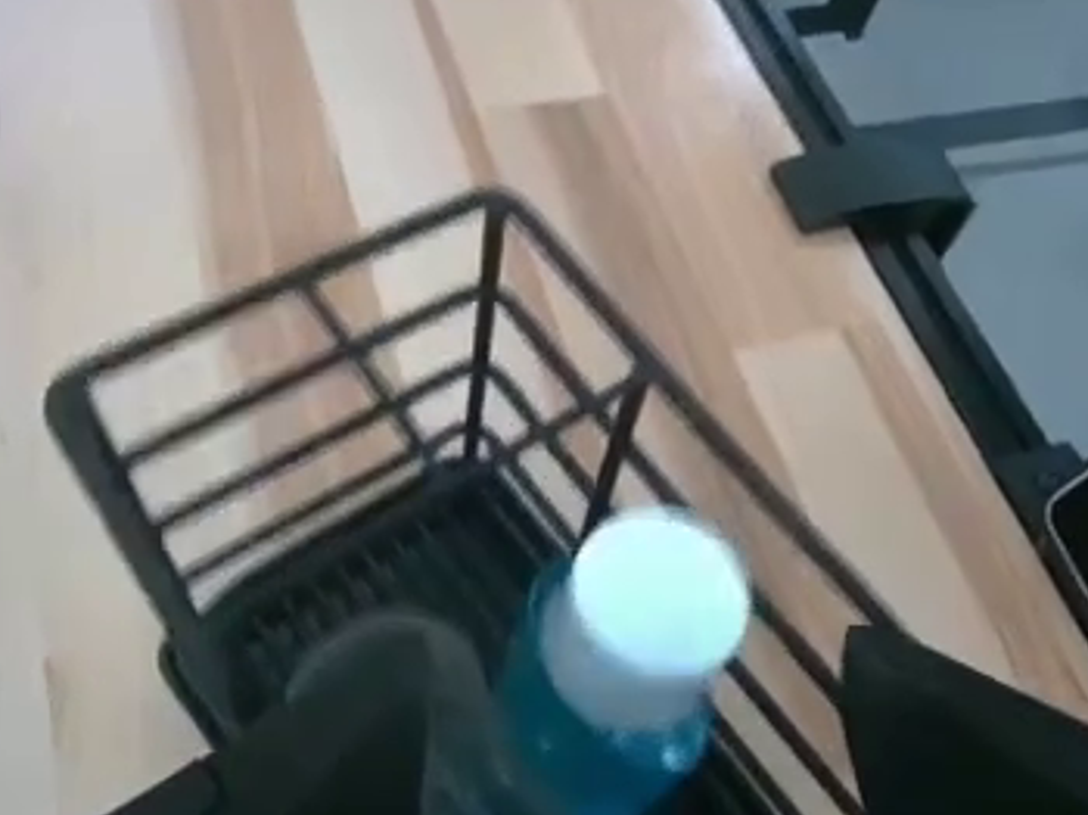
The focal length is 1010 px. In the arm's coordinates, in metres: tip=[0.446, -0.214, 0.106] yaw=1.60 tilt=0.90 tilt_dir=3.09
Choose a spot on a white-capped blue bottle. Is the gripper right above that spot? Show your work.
White-capped blue bottle: at (632, 629)
Going straight down, the gripper lands at: (616, 710)
Offset right in the image ≈ 0.001 m
Offset up in the image ≈ 0.008 m
Image right, in the arm's axes = (cos(yaw), sin(yaw)) = (cos(1.60), sin(1.60)) = (-0.029, 1.000)
Image up, in the arm's axes = (-sin(yaw), cos(yaw)) = (-1.000, -0.029)
Move = offset right · image right + offset up · image up = 0.001 · (-0.029, 1.000) + 0.008 · (-1.000, -0.029) = (-0.008, 0.001) m
Target = tip + move = (0.446, -0.214) + (-0.008, 0.001) = (0.438, -0.213) m
Length of the move = √((-0.008)² + 0.001²) = 0.008 m
Lined up (within 0.02 m)? 0.008 < 0.02, so yes
